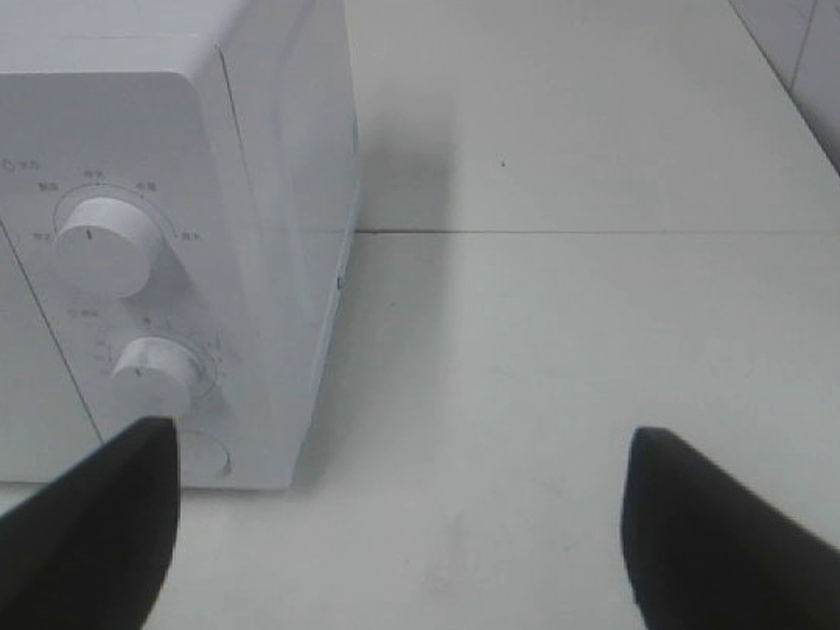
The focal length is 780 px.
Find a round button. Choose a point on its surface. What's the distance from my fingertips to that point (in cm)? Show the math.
Where the fingertips would meet: pixel (410, 476), depth ≈ 12.0 cm
Round button: pixel (109, 245), depth ≈ 29.5 cm
Ahead = object depth − fingertip depth = 29.5 − 12.0 = 17.5 cm
Right of the fingertips ≈ -11.4 cm
Down from the fingertips ≈ -4.2 cm
Total distance = √(ahead² + right² + down²) = √(17.5² + (-11.4)² + (-4.2)²) = 21.3 cm
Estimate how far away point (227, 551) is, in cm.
40.3
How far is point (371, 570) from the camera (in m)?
0.39
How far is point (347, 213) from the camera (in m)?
0.56
